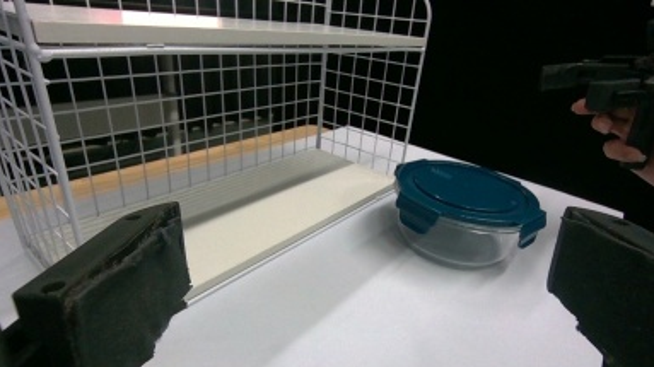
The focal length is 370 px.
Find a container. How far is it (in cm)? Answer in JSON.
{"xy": [468, 210], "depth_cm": 35.0}
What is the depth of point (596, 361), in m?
0.286
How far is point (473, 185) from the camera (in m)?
0.400
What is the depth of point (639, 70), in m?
0.361
